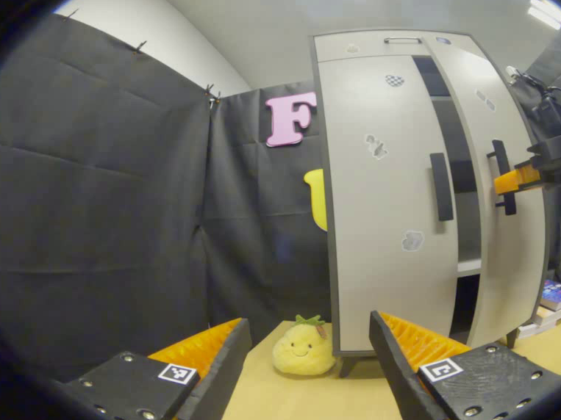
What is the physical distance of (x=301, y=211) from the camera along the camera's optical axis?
1120 millimetres

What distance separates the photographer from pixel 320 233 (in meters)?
1.09

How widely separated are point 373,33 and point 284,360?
1122 millimetres

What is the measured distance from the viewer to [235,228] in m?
1.18

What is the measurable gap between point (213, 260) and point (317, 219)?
596mm

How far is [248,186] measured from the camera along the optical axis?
1.18 metres

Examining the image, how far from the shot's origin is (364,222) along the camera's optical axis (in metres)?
0.47

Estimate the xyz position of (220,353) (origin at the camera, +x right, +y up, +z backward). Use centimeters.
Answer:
(-3.3, -8.5, -9.9)

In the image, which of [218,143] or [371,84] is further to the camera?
[218,143]

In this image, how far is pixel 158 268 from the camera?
86.6 cm

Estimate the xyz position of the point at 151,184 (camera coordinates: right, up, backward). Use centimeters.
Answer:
(-54.6, 11.5, -88.4)

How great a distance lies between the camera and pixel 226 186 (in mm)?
1195

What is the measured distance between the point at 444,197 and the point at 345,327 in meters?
0.38

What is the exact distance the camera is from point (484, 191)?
32.8 cm

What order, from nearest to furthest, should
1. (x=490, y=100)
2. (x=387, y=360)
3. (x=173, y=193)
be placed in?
(x=387, y=360), (x=490, y=100), (x=173, y=193)

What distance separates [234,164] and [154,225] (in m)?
0.55

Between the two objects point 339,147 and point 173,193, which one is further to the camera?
point 173,193

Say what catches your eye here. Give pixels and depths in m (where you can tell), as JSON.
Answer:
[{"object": "plush fruit toy", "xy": [302, 349], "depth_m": 0.525}, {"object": "wooden table", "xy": [315, 412]}, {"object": "shoe cabinet", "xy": [395, 192], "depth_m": 0.442}]
